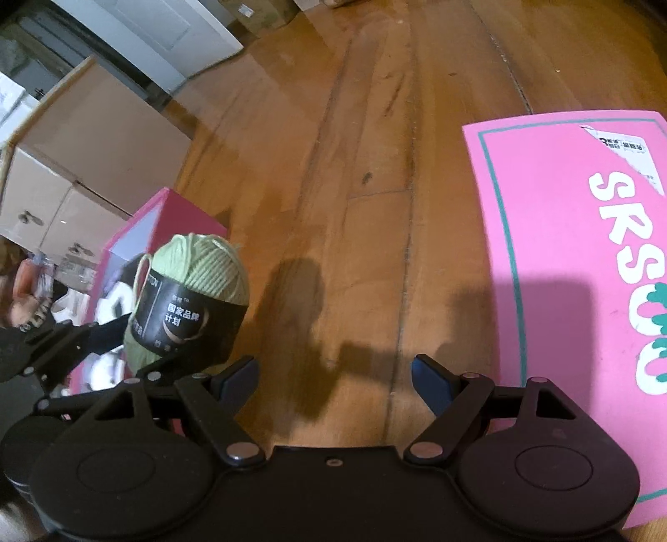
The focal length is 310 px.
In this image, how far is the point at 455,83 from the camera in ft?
0.983

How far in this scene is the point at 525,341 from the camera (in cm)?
13.4

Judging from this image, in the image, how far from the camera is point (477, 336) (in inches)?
7.70

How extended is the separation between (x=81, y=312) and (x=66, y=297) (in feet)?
0.257

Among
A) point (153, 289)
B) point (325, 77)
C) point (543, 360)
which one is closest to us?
point (543, 360)

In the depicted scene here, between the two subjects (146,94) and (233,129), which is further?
(146,94)

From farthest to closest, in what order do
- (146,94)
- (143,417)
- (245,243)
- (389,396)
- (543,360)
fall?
(146,94) → (245,243) → (389,396) → (543,360) → (143,417)

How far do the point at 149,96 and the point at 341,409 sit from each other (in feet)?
9.881

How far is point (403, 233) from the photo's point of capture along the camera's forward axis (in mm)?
258

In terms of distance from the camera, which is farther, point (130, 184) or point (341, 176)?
point (130, 184)

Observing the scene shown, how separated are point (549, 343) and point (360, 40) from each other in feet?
2.101

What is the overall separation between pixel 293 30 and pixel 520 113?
0.924 metres

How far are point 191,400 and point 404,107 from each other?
0.376m

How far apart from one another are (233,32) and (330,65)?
0.842 metres

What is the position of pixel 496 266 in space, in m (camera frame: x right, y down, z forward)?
(0.092, -0.014, 0.157)

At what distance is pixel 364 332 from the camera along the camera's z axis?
9.50 inches

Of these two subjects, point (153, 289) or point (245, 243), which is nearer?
point (153, 289)

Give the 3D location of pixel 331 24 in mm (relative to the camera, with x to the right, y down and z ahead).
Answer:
(-3, -732, 619)

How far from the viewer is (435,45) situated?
0.355m

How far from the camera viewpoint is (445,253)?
0.758ft

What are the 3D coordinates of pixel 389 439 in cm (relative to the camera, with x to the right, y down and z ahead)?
(4.0, 10.4, 19.8)

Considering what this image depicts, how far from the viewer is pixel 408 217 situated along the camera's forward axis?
10.32 inches

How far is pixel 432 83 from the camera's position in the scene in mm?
320
